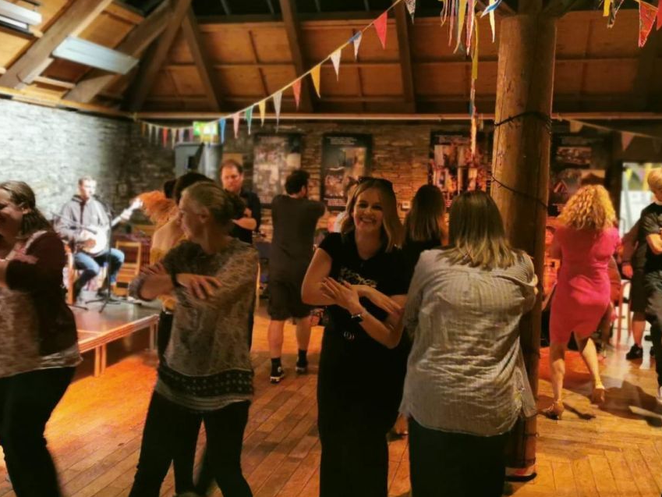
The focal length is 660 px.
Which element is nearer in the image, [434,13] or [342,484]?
[342,484]

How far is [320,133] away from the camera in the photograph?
393 inches

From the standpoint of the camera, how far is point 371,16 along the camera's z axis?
8425 mm

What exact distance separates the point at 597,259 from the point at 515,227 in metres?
1.39

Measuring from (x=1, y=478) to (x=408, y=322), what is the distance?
7.84 feet

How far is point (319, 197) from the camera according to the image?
10.1 m

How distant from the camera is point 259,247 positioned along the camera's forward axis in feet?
29.7

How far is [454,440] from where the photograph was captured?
6.64 ft

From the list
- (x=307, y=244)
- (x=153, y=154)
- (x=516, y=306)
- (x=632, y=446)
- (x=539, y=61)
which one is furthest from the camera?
(x=153, y=154)

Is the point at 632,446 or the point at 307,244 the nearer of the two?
the point at 632,446

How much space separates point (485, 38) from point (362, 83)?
5.90 feet

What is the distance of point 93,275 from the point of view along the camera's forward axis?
6908 mm

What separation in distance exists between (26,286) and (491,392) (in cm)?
161

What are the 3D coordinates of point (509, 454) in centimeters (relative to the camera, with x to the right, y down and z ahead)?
(92, 106, 350)

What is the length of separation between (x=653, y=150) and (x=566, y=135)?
110cm

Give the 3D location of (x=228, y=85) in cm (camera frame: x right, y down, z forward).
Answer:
(-153, -244, 986)

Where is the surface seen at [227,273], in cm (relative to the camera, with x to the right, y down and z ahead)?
(-34, 8, 216)

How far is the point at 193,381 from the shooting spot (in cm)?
214

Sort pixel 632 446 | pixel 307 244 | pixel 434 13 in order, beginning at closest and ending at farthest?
pixel 632 446
pixel 307 244
pixel 434 13

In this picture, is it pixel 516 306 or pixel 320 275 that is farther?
pixel 320 275

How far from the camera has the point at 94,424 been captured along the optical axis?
4.11m

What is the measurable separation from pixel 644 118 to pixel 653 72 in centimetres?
55

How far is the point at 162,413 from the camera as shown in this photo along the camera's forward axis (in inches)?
84.9
